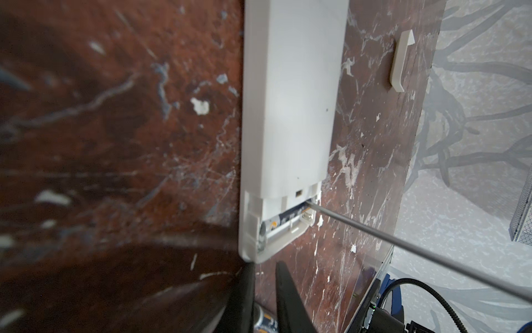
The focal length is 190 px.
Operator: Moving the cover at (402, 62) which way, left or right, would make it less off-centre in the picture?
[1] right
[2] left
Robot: [2]
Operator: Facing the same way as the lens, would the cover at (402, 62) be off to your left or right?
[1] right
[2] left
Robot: [1]
